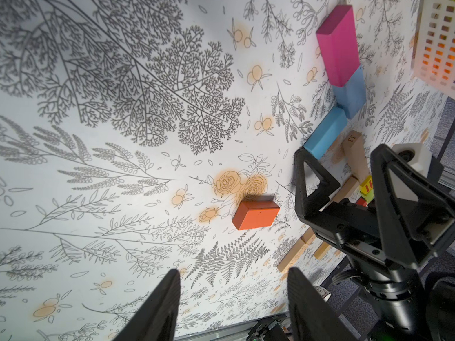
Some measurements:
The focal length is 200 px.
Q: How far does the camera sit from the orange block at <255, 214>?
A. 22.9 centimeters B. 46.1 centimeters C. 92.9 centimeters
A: A
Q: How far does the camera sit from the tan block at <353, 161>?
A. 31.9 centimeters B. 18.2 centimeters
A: A
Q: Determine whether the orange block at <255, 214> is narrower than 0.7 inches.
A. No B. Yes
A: A
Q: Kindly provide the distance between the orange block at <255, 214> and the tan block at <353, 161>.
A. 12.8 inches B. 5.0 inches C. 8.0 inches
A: C
